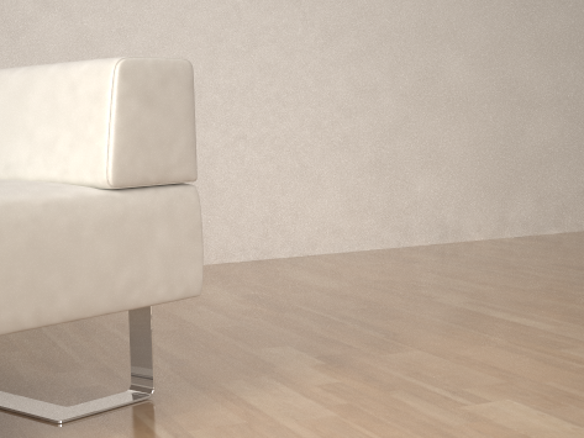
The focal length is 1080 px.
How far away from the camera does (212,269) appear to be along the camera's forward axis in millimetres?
3520

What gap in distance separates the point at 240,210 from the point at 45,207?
2.14m

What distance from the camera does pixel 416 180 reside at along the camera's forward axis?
3.94 meters

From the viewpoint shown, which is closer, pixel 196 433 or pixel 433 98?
pixel 196 433

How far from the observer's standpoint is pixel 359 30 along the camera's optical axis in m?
3.81

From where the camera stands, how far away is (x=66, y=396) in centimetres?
193

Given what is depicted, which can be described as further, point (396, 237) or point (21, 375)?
point (396, 237)

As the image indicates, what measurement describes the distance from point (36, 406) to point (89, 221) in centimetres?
42

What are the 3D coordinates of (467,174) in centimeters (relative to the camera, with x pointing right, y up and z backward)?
(65, 17, -403)

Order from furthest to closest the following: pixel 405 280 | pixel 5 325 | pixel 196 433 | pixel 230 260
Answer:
pixel 230 260 > pixel 405 280 > pixel 196 433 > pixel 5 325

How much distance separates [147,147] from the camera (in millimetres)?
1674

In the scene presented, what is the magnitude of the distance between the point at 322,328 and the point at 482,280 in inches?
30.7

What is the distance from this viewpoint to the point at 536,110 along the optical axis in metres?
4.13

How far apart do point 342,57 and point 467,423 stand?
7.55 ft

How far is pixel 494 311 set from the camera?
2593 mm

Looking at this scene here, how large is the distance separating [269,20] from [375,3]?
42 centimetres

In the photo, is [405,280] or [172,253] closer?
[172,253]

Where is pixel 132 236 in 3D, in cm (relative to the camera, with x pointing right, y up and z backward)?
(-24, -3, -166)

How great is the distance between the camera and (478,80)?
158 inches

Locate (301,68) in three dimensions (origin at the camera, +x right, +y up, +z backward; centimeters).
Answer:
(3, 53, -373)

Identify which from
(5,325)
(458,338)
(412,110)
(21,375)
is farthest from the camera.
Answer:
(412,110)

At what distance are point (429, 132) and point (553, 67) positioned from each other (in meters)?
0.61

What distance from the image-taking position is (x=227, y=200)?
366 cm
